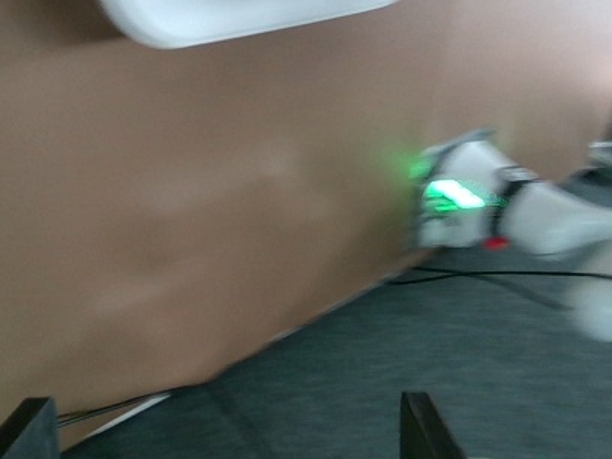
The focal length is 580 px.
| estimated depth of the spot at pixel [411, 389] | 101 centimetres |
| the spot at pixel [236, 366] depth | 99 centimetres |
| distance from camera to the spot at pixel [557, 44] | 113 centimetres |
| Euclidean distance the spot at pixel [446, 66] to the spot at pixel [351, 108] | 20 centimetres |
